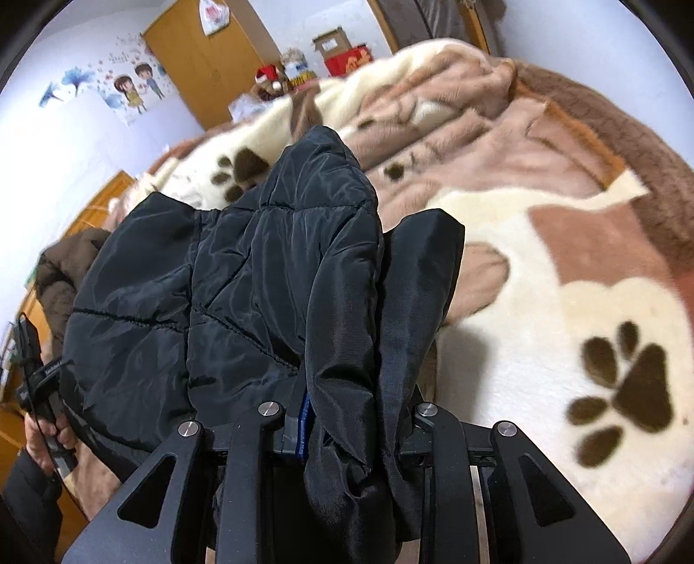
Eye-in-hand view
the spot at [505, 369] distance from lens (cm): 17.4
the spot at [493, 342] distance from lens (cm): 18.9
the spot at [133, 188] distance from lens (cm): 60.5
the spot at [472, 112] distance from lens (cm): 36.1
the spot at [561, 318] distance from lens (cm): 16.7
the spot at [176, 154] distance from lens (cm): 57.2
